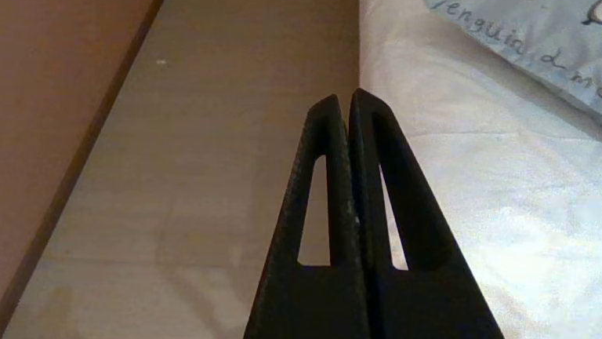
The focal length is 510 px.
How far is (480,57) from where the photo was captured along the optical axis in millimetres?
685

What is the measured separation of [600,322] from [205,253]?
0.84 meters

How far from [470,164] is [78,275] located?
93.3 centimetres

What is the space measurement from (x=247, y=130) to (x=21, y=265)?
0.64 m

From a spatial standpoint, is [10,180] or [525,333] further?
[10,180]

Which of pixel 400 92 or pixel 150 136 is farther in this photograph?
pixel 150 136

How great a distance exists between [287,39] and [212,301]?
0.93 m

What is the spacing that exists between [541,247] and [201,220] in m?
0.86

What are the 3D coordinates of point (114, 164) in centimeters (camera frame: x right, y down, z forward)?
(-49.8, -1.4, 136.3)

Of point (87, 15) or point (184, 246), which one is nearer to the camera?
point (184, 246)

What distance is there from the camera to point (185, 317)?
1.09 metres

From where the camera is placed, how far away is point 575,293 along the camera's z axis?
20.68 inches

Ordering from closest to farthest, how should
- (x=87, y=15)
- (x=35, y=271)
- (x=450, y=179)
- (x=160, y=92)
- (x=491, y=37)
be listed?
(x=450, y=179)
(x=491, y=37)
(x=35, y=271)
(x=87, y=15)
(x=160, y=92)

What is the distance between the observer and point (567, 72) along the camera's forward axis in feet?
1.89

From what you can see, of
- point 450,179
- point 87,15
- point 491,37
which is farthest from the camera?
point 87,15

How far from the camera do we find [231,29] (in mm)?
1734

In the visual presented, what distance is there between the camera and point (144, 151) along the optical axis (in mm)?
1389

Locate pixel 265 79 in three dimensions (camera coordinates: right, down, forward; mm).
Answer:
(-108, -277, 1558)

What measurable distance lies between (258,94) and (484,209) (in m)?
1.06

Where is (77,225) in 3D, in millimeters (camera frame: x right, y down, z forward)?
(-540, 135, 1242)

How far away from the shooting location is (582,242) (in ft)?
1.72

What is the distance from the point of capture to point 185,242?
1203 millimetres

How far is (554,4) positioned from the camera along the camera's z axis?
58.8 cm
